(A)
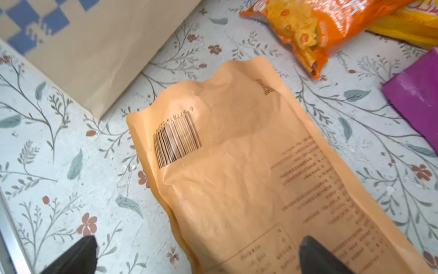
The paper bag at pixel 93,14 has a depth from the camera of fourteen centimetres.
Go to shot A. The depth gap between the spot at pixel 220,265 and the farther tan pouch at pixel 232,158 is three centimetres.
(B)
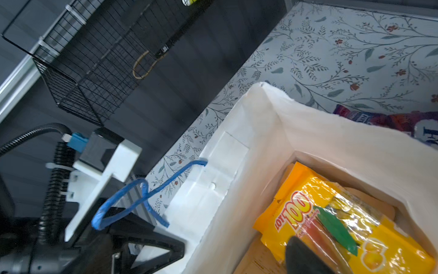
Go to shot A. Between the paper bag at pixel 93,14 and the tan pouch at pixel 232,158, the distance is fifteen centimetres.
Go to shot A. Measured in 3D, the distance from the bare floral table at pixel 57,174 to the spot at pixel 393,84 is thirty-five centimetres.
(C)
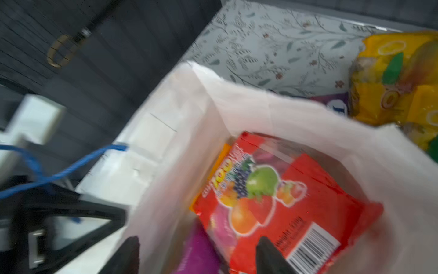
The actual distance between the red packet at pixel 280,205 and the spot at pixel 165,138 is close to fourteen centimetres.
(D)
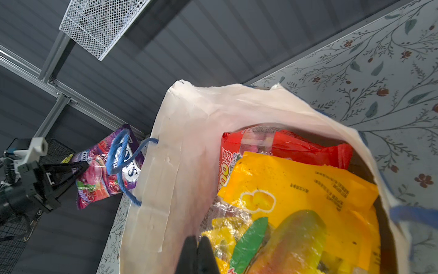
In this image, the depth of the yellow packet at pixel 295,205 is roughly twenty-two centimetres.
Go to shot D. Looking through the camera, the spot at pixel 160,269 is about twenty-six centimetres away.
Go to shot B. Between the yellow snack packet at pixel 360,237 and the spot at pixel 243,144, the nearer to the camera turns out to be the spot at pixel 243,144.
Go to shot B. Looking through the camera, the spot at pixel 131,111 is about fifty-two centimetres away.
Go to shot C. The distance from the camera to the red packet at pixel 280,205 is twenty-two centimetres.
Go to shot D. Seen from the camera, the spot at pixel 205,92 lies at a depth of twenty-nine centimetres.
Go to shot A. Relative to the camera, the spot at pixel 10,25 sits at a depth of eleven centimetres.
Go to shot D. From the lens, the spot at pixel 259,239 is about twenty-two centimetres away.
